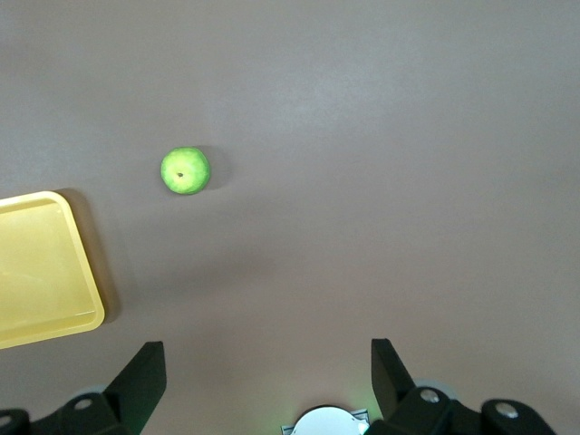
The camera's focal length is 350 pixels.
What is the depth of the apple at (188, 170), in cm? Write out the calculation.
Real span ≈ 7.8 cm
Endpoints: (160, 170), (210, 170)
Span in the image = 210 − 160 = 50 px
Depth = focal length × real span ÷ span in the image = 350 × 7.8 ÷ 50 = 54.6 cm
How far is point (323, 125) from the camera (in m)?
0.617
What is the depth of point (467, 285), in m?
0.694
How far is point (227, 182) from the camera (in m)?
0.630
